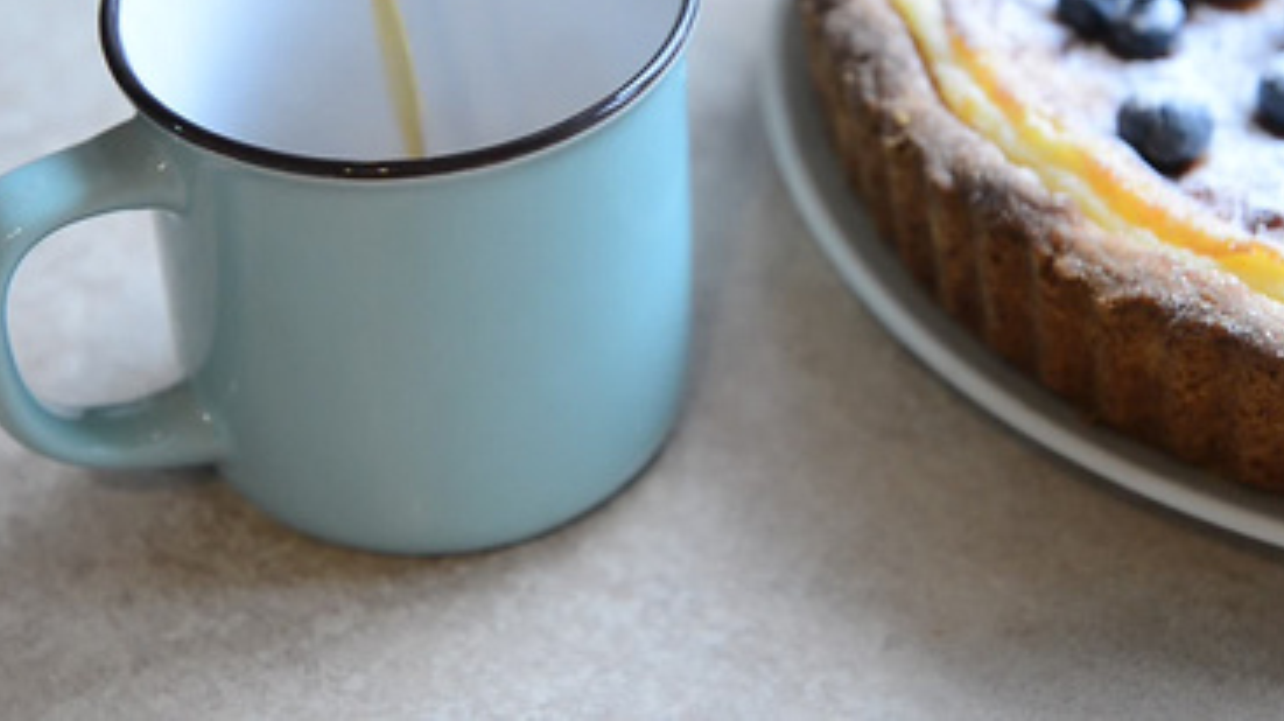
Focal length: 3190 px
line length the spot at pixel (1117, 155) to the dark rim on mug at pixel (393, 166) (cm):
13.0
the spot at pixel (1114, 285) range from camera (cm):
48.9
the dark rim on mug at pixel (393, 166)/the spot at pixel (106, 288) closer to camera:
dark rim on mug at pixel (393, 166)
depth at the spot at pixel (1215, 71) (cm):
54.7
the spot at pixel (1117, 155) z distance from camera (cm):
51.4
